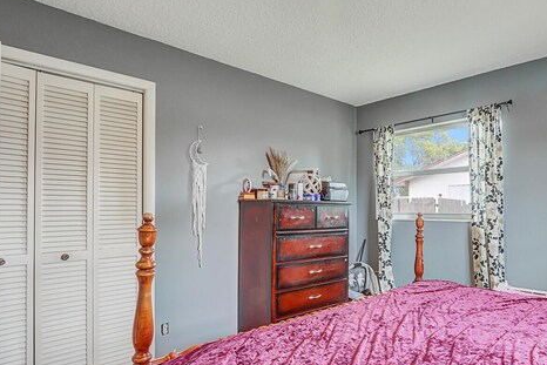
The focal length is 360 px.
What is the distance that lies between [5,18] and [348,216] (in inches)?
116

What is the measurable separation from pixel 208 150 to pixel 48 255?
1.43m

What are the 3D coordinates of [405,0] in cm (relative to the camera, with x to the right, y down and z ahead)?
(86, -117, 227)

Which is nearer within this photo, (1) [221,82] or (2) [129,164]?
(2) [129,164]

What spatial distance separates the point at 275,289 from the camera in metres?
2.89

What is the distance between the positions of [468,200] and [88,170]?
3.45m

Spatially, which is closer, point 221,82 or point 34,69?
point 34,69

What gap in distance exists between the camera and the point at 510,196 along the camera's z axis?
314 centimetres

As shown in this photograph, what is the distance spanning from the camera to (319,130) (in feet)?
14.0

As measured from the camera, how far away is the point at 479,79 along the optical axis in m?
3.46

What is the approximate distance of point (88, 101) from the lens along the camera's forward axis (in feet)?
9.08

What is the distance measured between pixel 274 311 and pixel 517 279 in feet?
7.39

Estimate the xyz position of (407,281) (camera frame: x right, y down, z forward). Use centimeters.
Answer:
(156, 114, 391)

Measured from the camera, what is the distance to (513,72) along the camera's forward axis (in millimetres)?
3204

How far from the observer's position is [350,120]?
4.65m

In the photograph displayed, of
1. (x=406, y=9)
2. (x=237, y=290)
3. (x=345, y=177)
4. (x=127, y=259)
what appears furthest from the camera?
(x=345, y=177)

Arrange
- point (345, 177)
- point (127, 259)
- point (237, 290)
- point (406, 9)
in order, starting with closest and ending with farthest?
point (406, 9) < point (127, 259) < point (237, 290) < point (345, 177)

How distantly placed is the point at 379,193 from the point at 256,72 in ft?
6.50

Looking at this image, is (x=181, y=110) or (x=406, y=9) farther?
(x=181, y=110)

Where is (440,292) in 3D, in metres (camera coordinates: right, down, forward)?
(1.03, 0.68, 2.05)

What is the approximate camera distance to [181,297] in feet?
10.1

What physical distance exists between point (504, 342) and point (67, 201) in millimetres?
2727

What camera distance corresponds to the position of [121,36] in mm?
2931
